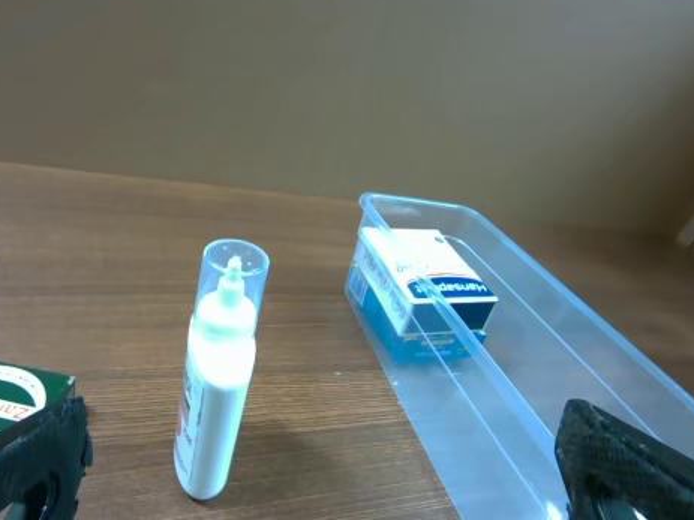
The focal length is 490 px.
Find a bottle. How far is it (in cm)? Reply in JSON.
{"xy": [218, 378], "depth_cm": 21.4}
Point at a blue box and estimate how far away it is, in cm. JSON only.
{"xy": [423, 286], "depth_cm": 32.9}
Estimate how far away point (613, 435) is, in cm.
7.8
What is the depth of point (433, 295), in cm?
31.5
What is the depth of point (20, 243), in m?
0.412
